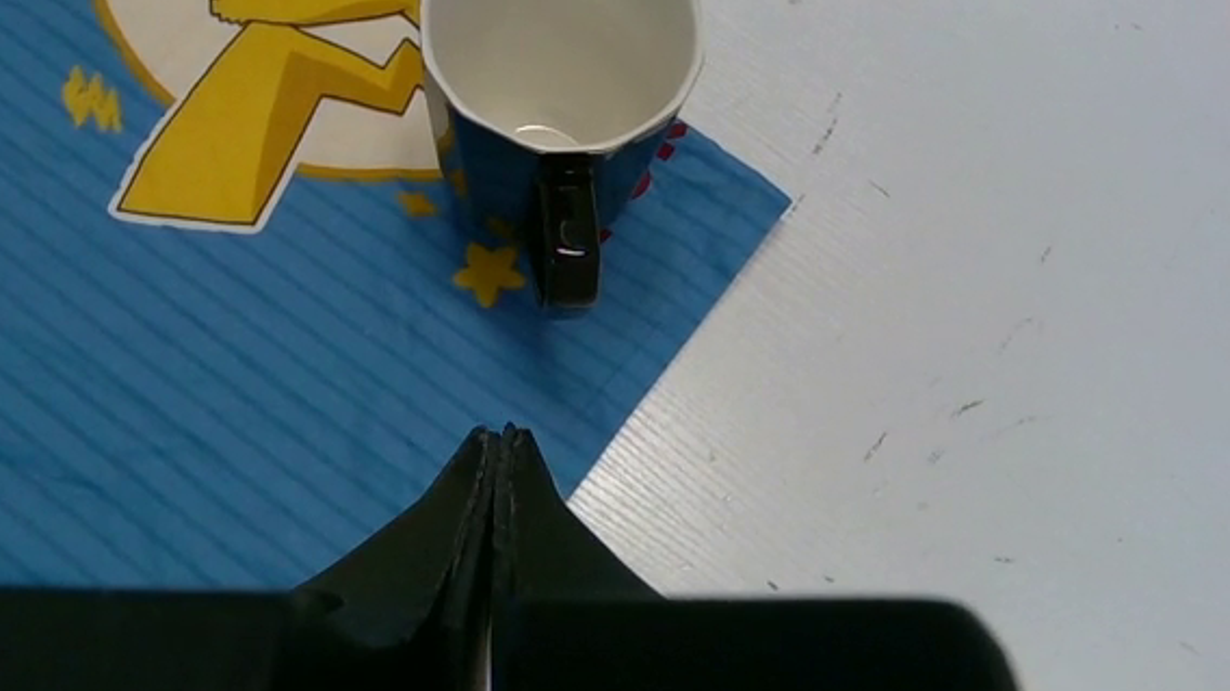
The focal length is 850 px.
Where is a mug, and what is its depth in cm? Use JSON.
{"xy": [559, 11], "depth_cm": 27.4}
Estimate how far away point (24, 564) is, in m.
0.297
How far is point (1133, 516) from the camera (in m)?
0.333
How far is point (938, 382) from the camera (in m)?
0.341
